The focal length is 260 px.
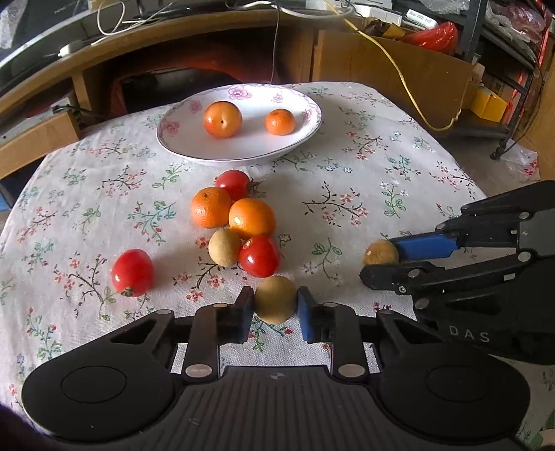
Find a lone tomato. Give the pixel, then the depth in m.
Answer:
(133, 272), 0.154 m

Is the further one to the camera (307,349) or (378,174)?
(378,174)

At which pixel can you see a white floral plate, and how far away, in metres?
(194, 146), 0.265 metres

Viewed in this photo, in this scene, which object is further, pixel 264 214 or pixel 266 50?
pixel 266 50

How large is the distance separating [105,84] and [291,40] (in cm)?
39.0

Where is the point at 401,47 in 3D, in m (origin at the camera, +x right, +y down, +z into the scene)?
(0.241, -0.362, 0.360)

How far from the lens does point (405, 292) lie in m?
0.14

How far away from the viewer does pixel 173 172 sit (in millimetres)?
252

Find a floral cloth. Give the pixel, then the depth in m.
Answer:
(382,167), 0.257 m

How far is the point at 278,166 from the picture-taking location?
258 mm

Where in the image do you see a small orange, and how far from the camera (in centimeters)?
(280,121), 26.2 centimeters

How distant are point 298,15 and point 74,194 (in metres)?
0.42

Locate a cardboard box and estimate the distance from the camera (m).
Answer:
(370, 72), 0.399 m

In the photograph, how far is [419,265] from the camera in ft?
0.43

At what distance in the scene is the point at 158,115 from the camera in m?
0.34

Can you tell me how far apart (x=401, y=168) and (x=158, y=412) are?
290 millimetres

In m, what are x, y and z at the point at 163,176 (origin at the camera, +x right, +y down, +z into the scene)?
(-0.119, -0.061, 0.249)

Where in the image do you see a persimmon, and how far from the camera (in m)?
(222, 119), 0.253 m

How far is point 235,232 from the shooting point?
182 millimetres

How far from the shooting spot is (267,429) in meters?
0.04

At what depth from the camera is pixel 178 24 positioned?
0.27 metres

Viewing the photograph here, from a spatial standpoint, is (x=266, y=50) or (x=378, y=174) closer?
(x=378, y=174)

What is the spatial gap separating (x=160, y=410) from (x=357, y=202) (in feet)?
0.71
